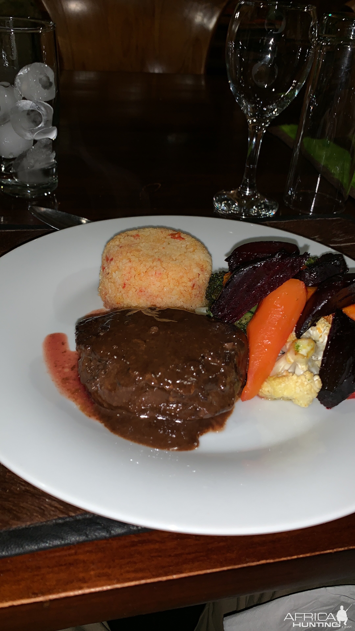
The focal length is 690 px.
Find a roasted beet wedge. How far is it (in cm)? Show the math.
Pixel: (255, 284)
Endpoints: (213, 313), (307, 254)
Apparent size = sqrt((307 - 213)^2 + (313 - 254)^2) = 111 px
Physical size: about 7.2 cm
Depth = focal length * physical size / apparent size = 690 * 7.2 / 111 = 44.8 cm
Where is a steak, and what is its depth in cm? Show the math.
Pixel: (161, 364)
Endpoints: (78, 354), (245, 373)
Apparent size = sqrt((245 - 78)^2 + (373 - 354)^2) = 168 px
Physical size: about 10.1 cm
Depth = focal length * physical size / apparent size = 690 * 10.1 / 168 = 41.5 cm
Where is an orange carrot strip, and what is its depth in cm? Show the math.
Pixel: (272, 331)
Endpoints: (243, 399), (294, 278)
Apparent size = sqrt((294 - 243)^2 + (399 - 278)^2) = 131 px
Physical size: about 8.4 cm
Depth = focal length * physical size / apparent size = 690 * 8.4 / 131 = 44.2 cm
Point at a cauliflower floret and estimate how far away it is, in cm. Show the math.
Pixel: (292, 387)
Endpoints: (260, 389), (321, 387)
Apparent size = sqrt((321 - 260)^2 + (389 - 387)^2) = 61 px
Physical size: about 3.8 cm
Depth = focal length * physical size / apparent size = 690 * 3.8 / 61 = 43.0 cm
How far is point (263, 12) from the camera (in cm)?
53.6
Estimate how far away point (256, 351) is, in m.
0.441
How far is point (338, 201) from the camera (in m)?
0.659
